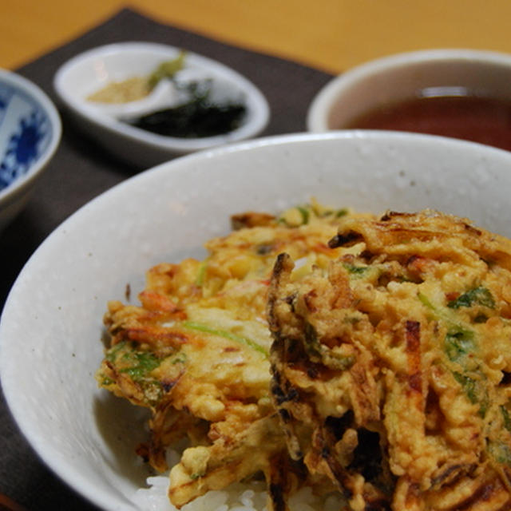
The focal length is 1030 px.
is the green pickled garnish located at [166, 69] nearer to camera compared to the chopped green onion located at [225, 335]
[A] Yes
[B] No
B
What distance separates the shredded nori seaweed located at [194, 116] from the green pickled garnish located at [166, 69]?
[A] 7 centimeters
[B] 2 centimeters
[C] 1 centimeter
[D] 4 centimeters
D
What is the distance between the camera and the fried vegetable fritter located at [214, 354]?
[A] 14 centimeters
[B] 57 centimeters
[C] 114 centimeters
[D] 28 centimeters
D
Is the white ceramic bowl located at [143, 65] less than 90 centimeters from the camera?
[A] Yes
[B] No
A
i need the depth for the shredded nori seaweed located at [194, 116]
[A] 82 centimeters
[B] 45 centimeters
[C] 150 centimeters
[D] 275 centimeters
B
